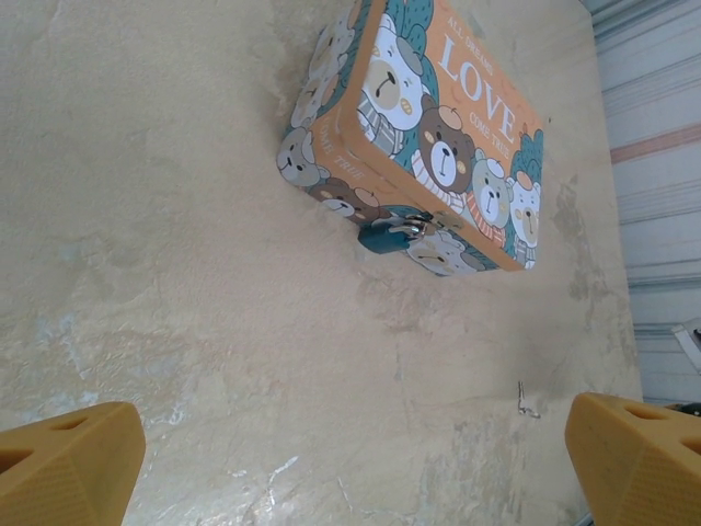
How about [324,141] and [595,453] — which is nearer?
[595,453]

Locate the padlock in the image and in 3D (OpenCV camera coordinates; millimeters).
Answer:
(386, 232), at (25, -17, 271)

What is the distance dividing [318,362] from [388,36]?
181mm

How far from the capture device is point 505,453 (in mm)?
367

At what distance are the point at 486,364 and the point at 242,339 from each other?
23.2 cm

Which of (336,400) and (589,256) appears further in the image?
(589,256)

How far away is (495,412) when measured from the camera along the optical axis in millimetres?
365

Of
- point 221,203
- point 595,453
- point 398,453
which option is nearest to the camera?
point 595,453

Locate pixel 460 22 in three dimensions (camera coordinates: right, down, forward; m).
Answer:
(0.072, -0.150, 0.268)

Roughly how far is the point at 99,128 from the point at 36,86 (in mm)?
27

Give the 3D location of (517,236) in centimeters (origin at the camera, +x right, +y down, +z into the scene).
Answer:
(11.2, -1.6, 27.9)

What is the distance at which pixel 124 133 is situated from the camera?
19.6 centimetres

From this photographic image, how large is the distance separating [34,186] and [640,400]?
2.453 feet

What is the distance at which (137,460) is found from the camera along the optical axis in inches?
3.69

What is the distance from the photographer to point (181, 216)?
0.685 feet

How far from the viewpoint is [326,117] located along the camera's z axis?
0.714ft

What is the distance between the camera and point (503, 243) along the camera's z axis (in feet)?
0.868

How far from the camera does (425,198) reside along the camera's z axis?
0.757 feet
